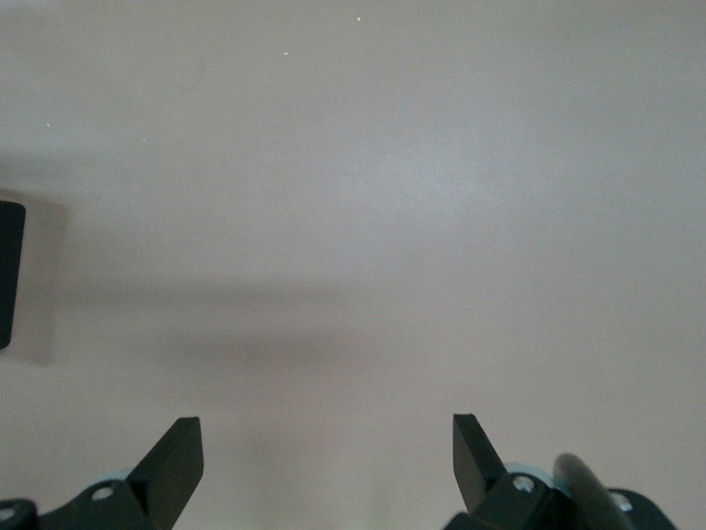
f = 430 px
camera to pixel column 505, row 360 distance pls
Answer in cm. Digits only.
65.4
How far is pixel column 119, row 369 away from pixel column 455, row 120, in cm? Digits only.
63.5
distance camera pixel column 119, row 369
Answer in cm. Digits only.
66.0
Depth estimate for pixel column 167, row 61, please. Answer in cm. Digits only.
61.5
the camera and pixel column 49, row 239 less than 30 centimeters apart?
No
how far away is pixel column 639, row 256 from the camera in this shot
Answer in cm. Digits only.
63.6
